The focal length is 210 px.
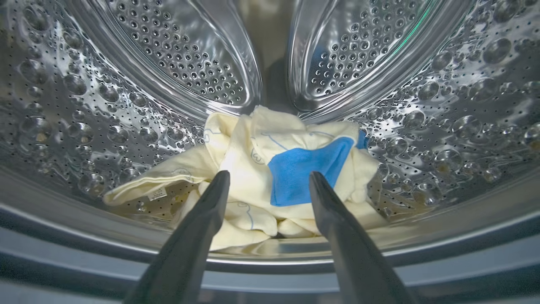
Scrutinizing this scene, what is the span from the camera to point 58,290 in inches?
4.34

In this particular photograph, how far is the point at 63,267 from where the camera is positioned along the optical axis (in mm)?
118

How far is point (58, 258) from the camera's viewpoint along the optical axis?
119mm

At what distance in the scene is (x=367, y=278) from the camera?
0.176 ft

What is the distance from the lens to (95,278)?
0.403ft

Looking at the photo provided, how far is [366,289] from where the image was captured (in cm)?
5.3

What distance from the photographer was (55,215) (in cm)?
13.1
